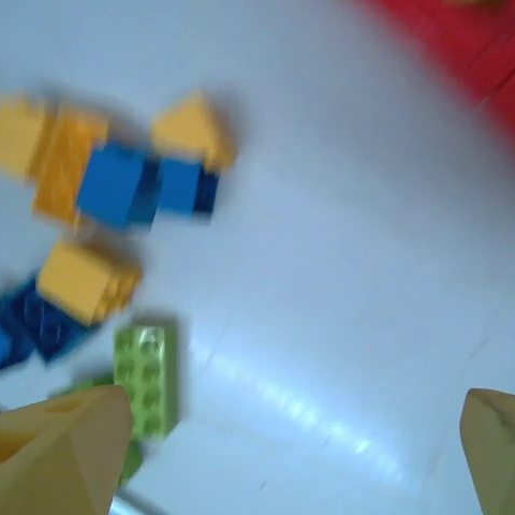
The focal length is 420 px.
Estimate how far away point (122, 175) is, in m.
0.224
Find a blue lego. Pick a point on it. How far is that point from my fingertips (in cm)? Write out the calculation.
Where the fingertips would meet: pixel (296, 408), depth ≈ 9.4 cm
Blue lego: pixel (117, 193), depth ≈ 22.5 cm
Forward = object depth − fingertip depth = 22.5 − 9.4 = 13.1 cm
Right of the fingertips ≈ -9.4 cm
Down from the fingertips ≈ -6.8 cm
Distance = √(forward² + right² + down²) = √(13.1² + (-9.4)² + (-6.8)²) = 17.5 cm
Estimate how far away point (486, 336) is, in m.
0.230
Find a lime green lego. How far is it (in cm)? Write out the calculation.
Position in the image: (146, 349)
Edge pixels: (145, 325), (145, 437)
Apparent size = 437 − 325 = 112 px
Physical size ≈ 6.5 cm
Depth = focal length × physical size ÷ apparent size = 420 × 6.5 ÷ 112 = 24.4 cm
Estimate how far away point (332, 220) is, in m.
0.240
